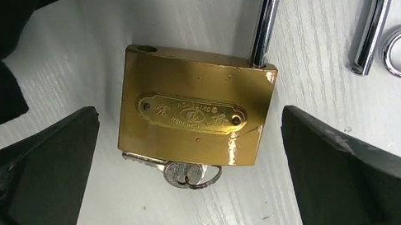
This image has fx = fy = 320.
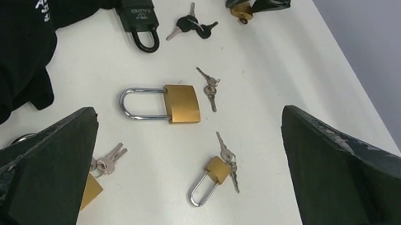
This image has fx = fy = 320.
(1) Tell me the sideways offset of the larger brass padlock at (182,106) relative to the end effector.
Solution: 1.2 cm to the left.
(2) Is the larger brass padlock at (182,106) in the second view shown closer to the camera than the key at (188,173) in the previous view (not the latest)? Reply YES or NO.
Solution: NO.
